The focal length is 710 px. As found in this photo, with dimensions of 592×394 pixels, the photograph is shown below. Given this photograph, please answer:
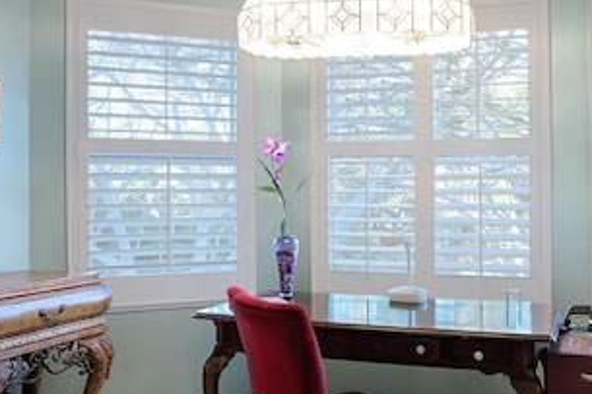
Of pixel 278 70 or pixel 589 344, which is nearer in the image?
pixel 589 344

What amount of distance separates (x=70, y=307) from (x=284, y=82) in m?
1.71

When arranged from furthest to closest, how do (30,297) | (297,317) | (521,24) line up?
(521,24) > (30,297) > (297,317)

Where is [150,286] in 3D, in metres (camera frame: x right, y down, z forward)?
(-0.75, 0.47, 3.78)

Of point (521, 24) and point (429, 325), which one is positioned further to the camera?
point (521, 24)

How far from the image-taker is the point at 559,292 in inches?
135

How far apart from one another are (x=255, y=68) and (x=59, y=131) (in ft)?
3.52

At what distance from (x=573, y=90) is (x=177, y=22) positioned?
2.09m

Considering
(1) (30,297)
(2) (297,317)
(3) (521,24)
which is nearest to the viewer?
(2) (297,317)

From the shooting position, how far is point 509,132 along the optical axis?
3.54m

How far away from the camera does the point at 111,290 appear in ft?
12.2

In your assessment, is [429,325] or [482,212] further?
[482,212]

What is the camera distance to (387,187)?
380cm

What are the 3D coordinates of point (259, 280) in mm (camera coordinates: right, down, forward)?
(-199, 467, 3990)

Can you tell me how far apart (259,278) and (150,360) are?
71cm

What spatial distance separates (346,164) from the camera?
3.90 m

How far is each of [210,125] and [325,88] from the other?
663mm

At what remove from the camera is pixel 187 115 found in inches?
152

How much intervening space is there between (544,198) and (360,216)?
0.99 metres

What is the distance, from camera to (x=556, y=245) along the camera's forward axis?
135 inches

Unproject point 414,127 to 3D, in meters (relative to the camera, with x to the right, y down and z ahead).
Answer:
(0.64, -0.37, 3.75)

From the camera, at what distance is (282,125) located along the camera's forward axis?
13.3 feet

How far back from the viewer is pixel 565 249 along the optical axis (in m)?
3.42
